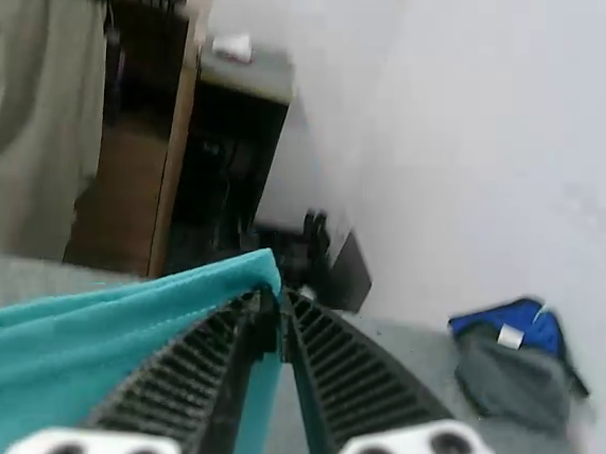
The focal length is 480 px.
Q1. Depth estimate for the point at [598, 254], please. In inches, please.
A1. 26 in

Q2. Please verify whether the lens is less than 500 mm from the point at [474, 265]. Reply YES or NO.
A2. NO

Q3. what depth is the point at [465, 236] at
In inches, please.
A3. 38 in

